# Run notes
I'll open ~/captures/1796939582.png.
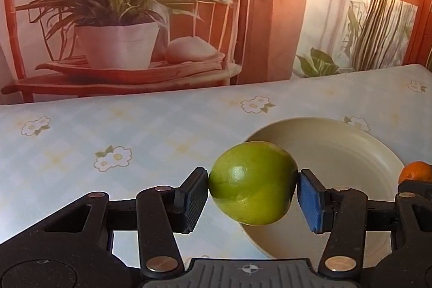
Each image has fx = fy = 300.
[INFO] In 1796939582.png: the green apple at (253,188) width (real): 0.041 m
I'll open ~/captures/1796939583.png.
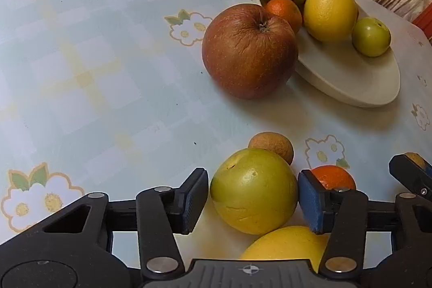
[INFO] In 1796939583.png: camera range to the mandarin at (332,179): 0.179 m
